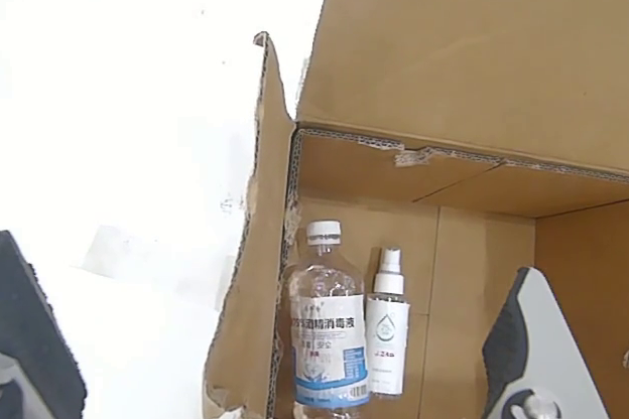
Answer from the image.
how wide the printed label @ <331, 375> is? Tell me briefly. The printed label @ <331, 375>: about 2.3 inches.
the depth at the box @ <496, 109>? Tell me briefly. About 11.9 inches from the camera.
The printed label @ <331, 375> — how long is it? Tell me briefly. That's around 3.5 inches.
What's the 3D distance the printed label @ <331, 375> to the bottle @ <326, 289>? Tell me briefly. roughly 2.7 inches
depth of the printed label @ <331, 375>
Tell me briefly. About 15.4 inches.
